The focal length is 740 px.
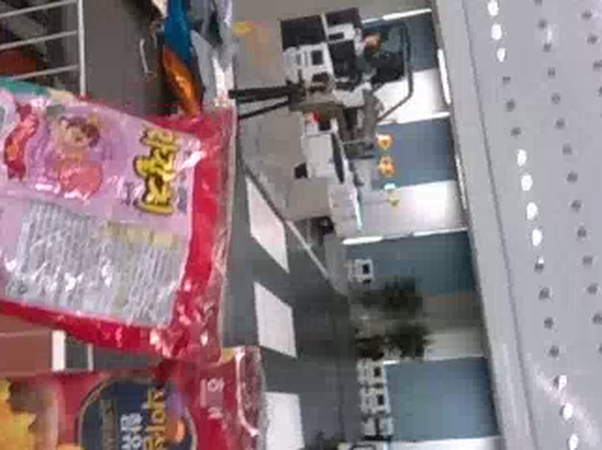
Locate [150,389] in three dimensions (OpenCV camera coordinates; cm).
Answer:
(-8.7, 9.5, 42.1)

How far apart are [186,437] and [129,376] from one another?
0.156 ft

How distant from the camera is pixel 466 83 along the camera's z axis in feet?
1.51

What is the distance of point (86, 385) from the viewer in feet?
1.34

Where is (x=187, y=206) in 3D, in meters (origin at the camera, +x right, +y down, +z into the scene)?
(-0.070, -0.012, 0.449)

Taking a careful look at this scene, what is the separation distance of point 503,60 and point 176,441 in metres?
0.30

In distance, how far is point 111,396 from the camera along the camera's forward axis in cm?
41.1

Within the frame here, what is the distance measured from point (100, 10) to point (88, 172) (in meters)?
0.98

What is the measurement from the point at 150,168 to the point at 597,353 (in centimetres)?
27.1

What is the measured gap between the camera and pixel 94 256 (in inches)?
16.27

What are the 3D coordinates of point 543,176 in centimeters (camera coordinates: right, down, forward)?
(13.6, -2.8, 44.2)

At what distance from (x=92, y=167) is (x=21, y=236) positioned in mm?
64

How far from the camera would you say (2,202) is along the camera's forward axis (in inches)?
15.64

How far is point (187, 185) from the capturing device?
17.97 inches

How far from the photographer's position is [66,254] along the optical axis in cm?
40.7

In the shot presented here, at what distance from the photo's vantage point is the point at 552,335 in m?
0.42

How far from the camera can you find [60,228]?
0.41 m

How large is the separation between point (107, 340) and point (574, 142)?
0.29 m
